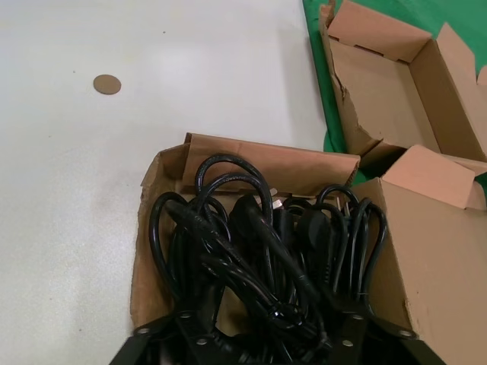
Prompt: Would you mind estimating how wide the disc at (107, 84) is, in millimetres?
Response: 27 mm

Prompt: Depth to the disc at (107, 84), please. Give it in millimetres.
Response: 302 mm

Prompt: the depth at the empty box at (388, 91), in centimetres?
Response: 45.4 cm

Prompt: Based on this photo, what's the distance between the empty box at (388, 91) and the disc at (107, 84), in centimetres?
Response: 39.3 cm

